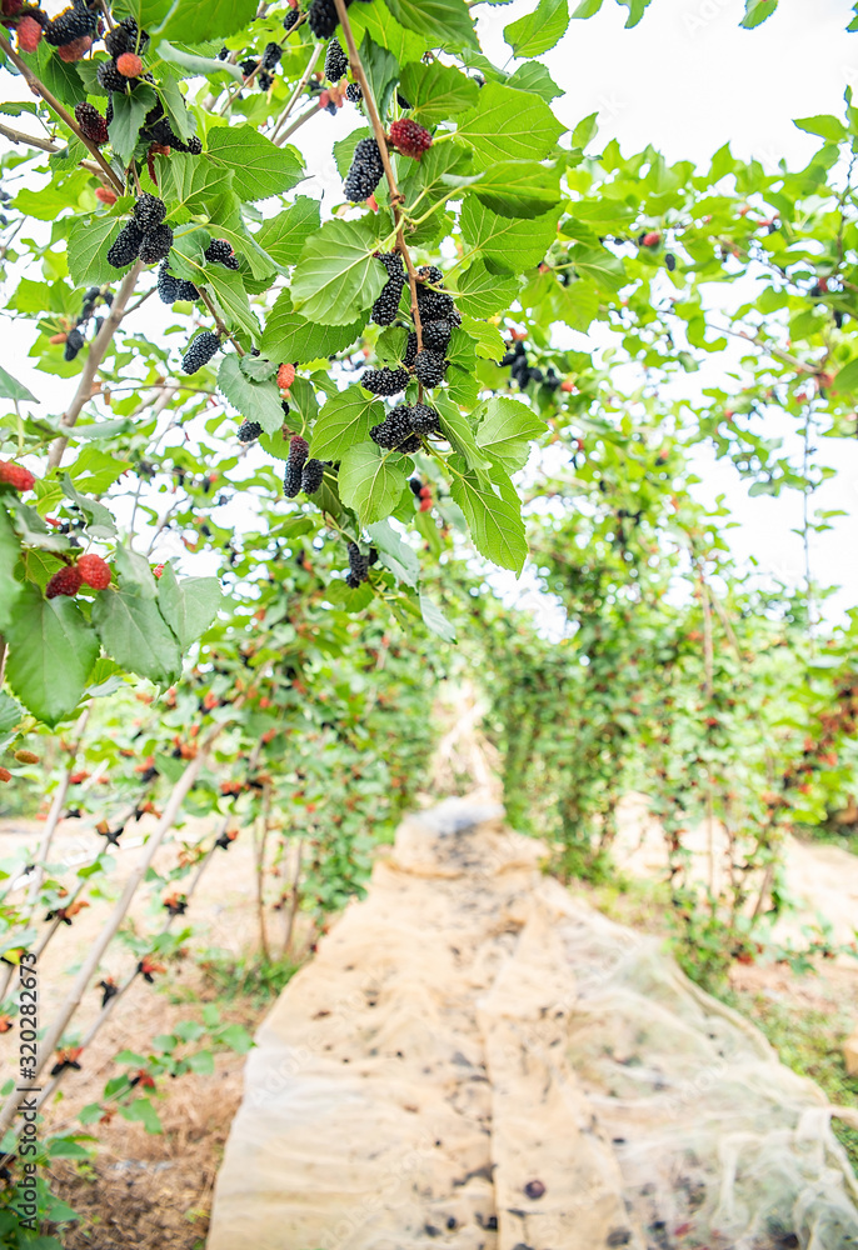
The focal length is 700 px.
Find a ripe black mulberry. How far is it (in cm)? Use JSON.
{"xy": [389, 289], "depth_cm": 22.8}
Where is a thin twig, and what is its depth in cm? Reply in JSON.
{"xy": [95, 363], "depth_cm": 34.8}
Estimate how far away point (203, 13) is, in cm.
19.9
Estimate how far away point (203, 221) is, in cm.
24.7
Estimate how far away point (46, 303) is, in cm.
38.3
